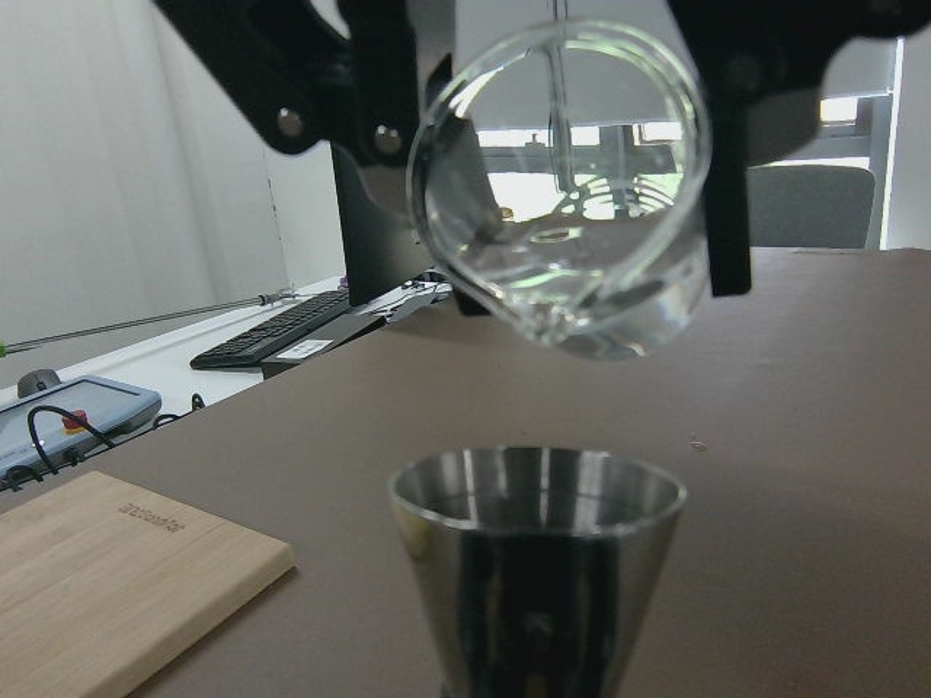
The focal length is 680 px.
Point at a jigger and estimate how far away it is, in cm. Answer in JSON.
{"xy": [538, 546], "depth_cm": 8.5}
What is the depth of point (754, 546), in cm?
41.1
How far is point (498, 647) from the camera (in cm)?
9.4
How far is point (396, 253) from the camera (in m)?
1.040
